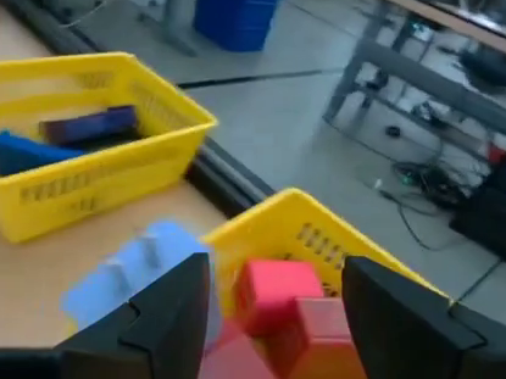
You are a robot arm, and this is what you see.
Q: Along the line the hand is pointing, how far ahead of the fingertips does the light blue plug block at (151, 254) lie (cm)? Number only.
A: 1.6
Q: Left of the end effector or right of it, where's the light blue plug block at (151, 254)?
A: left
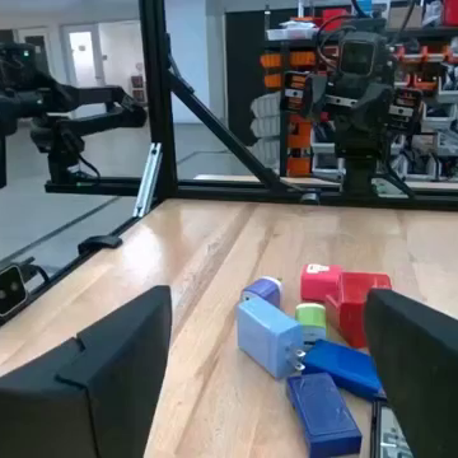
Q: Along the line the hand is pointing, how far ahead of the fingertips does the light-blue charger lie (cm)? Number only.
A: 18.0
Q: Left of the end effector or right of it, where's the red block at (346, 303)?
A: right
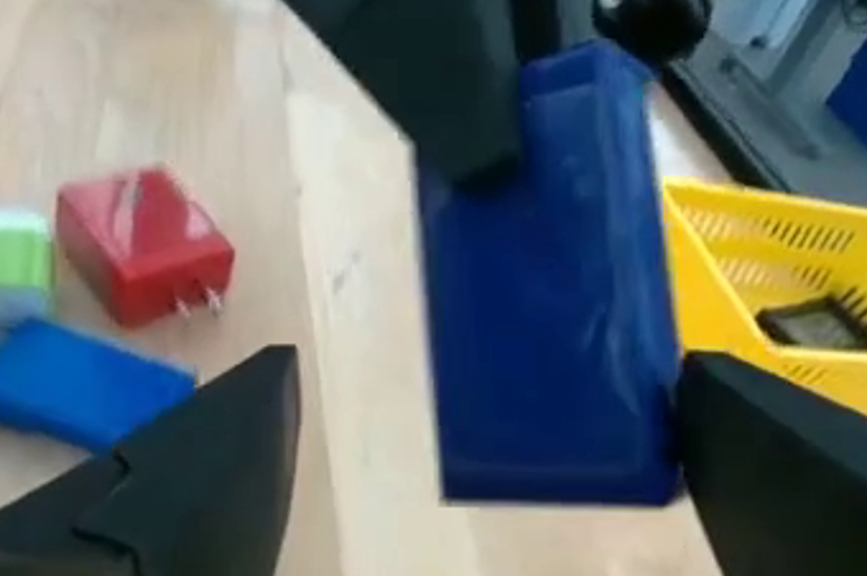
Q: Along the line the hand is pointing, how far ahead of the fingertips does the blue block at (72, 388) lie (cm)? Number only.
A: 12.9
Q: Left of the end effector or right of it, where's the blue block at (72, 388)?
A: left
